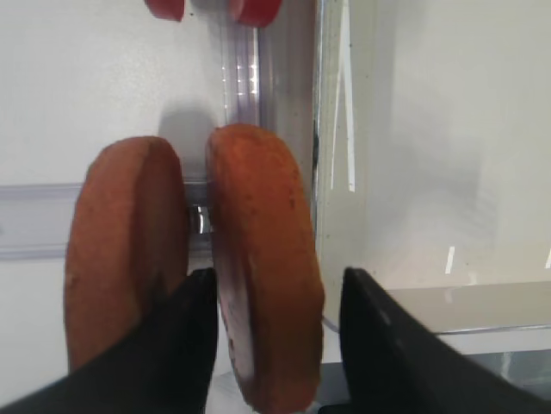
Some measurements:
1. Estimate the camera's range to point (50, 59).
6.5 in or so.
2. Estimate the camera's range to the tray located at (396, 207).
7.8 in or so.
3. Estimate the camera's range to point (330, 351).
8.9 in or so.
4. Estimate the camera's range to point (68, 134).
6.9 in or so.
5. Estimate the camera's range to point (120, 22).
6.4 in or so.
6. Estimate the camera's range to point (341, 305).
4.5 in or so.
